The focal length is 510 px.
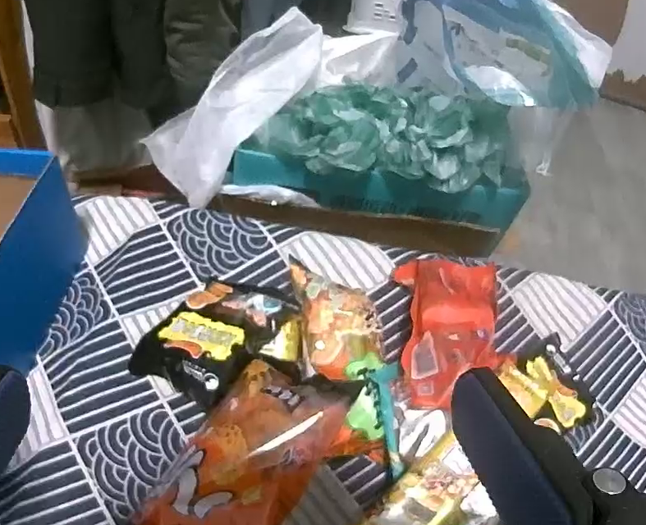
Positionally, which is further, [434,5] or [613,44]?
[613,44]

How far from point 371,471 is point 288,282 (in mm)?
167

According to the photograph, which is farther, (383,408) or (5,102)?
(5,102)

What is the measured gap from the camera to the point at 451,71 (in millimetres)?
478

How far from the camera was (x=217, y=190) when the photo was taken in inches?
21.49

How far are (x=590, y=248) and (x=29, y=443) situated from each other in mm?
1129

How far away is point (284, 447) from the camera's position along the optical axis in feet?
0.797

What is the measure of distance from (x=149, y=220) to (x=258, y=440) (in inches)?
9.89

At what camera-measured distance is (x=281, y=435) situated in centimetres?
24.5

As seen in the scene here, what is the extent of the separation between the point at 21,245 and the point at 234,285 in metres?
0.160

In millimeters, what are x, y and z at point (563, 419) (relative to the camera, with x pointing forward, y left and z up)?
(348, -189, -121)

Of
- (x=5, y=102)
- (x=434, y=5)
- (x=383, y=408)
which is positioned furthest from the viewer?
(x=5, y=102)

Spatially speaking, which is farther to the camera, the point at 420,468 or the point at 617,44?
the point at 617,44

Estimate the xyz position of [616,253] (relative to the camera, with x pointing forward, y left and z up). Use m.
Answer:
(1.057, -0.698, 0.011)

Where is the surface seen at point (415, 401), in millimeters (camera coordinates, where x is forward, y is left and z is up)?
(331, -64, -93)

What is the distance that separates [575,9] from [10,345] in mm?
1712

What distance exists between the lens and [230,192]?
1.806ft

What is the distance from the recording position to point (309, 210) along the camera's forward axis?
0.569 m

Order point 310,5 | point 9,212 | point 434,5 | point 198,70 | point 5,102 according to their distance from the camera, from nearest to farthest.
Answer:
1. point 9,212
2. point 434,5
3. point 198,70
4. point 310,5
5. point 5,102

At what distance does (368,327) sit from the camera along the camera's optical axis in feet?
1.149

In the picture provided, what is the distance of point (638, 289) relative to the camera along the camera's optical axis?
39.17 inches

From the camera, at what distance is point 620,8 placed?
1.302 metres

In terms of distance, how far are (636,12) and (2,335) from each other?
183.8cm
